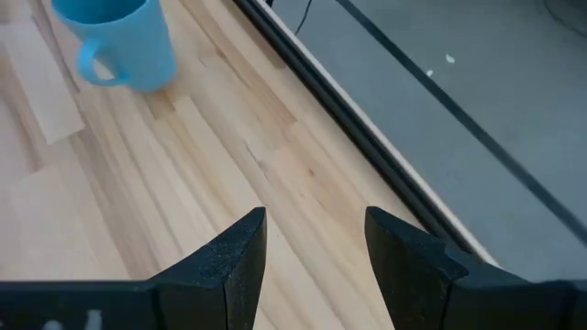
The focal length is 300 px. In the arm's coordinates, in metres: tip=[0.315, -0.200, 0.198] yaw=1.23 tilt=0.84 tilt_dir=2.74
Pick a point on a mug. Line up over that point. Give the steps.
Mug: at (120, 41)
Going straight down, the gripper lands at: (290, 280)
Gap right in the picture ≈ -0.161 m
Gap up in the picture ≈ 0.188 m
Picture right, in the arm's axes = (cos(yaw), sin(yaw)) = (cos(1.23), sin(1.23)) = (0.334, 0.942)
Picture up, in the arm's axes = (-sin(yaw), cos(yaw)) = (-0.942, 0.334)
Move = gap right × picture right + gap up × picture up = -0.161 × (0.334, 0.942) + 0.188 × (-0.942, 0.334) = (-0.231, -0.089) m
Goal = tip + move = (0.315, -0.200) + (-0.231, -0.089) = (0.084, -0.289) m
Distance to move = √((-0.231)² + (-0.089)²) = 0.248 m
Already lined up (within 0.02 m)? 0.248 ≥ 0.02, so no
